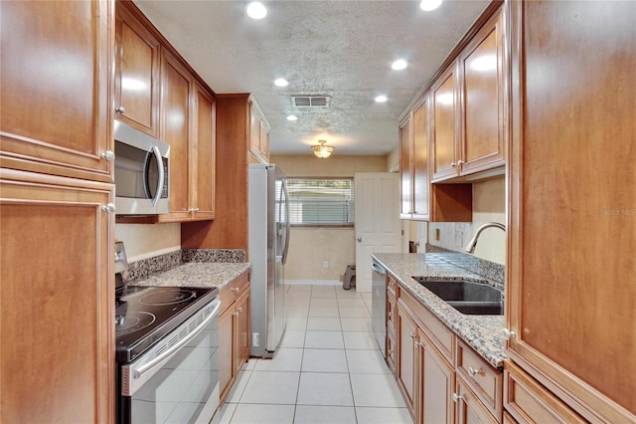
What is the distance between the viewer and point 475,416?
112 centimetres

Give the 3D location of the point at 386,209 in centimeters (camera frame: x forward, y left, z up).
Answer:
(509, -116, 4)

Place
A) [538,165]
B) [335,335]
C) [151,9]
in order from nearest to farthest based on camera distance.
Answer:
[538,165] → [151,9] → [335,335]

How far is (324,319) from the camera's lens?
3.73m

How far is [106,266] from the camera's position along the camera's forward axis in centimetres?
95

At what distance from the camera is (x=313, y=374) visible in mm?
2469

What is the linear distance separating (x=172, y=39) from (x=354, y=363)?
283cm

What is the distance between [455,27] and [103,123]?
1.82m

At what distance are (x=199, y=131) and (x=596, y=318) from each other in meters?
2.59

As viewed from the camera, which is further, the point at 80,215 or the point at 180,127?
the point at 180,127

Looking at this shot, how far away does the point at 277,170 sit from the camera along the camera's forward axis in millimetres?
2812

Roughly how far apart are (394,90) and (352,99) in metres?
0.39

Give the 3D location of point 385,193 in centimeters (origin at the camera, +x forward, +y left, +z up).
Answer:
(509, -115, 31)

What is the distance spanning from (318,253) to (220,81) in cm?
366

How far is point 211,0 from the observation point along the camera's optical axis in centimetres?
150

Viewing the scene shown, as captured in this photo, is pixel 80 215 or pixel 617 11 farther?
pixel 80 215

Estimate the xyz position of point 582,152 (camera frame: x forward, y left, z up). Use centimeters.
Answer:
(67, -60, 13)

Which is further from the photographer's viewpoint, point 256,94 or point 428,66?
point 256,94

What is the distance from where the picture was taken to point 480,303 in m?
1.77

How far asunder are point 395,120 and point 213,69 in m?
2.08

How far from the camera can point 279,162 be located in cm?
550

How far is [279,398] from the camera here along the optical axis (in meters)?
2.16

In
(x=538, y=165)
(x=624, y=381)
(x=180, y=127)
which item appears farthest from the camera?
(x=180, y=127)
